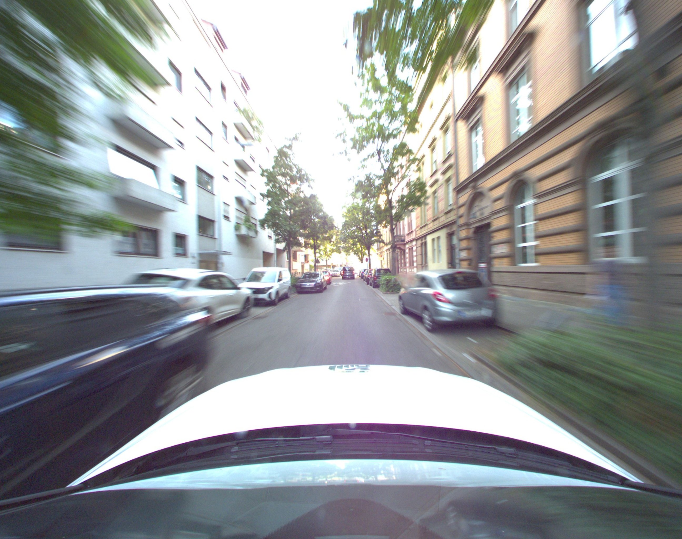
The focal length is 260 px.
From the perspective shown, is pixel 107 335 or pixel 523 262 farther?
pixel 523 262

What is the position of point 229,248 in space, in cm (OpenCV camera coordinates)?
(-816, -134, 1791)

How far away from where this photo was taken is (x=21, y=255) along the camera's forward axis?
652 cm

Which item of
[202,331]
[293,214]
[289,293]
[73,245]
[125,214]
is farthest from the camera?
[293,214]

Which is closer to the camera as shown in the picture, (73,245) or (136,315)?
(136,315)

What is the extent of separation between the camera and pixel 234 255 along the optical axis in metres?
18.6

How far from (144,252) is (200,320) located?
10.0 metres

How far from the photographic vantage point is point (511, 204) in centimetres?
1046

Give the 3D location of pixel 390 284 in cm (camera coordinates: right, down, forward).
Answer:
(279, 99, 1575)

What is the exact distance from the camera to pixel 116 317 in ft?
7.30

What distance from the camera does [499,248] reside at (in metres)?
11.1

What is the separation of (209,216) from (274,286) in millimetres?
7253

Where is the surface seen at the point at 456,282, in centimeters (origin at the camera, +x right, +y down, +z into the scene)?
(260, 33, 598)

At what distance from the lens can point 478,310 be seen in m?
5.71

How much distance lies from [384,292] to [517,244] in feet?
25.1

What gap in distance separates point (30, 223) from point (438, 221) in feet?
62.1

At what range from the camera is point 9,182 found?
3.20 metres

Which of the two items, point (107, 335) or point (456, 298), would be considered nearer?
point (107, 335)

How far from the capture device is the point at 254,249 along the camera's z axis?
893 inches

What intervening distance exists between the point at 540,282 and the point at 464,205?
6.83 meters

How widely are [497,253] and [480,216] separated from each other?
280 cm

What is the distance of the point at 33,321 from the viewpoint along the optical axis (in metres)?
1.70

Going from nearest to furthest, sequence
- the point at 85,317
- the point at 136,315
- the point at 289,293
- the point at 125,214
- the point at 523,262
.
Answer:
the point at 85,317 < the point at 136,315 < the point at 125,214 < the point at 523,262 < the point at 289,293
